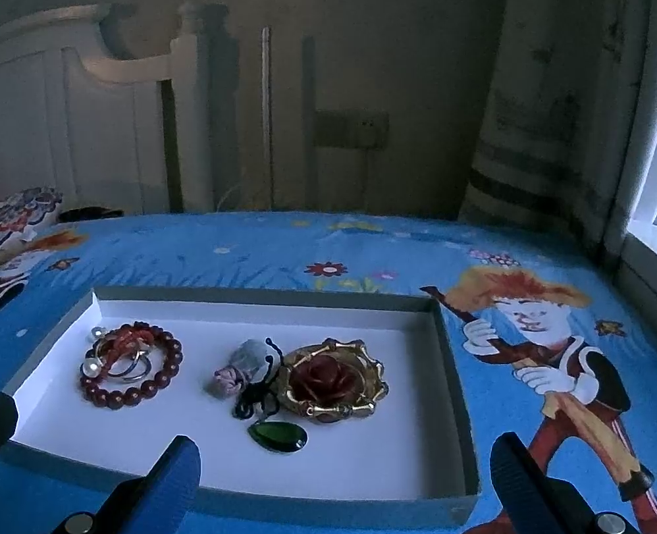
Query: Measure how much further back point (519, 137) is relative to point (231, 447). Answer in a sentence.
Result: Compared with point (231, 447), point (519, 137) is farther from the lens by 41.2 cm.
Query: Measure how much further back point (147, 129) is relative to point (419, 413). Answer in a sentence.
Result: Compared with point (419, 413), point (147, 129) is farther from the lens by 71.3 cm.
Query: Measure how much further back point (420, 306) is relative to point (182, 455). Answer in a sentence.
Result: Compared with point (182, 455), point (420, 306) is farther from the lens by 20.5 cm.
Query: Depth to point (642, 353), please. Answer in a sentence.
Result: The z-distance from the camera to point (642, 353) is 28.8 cm.
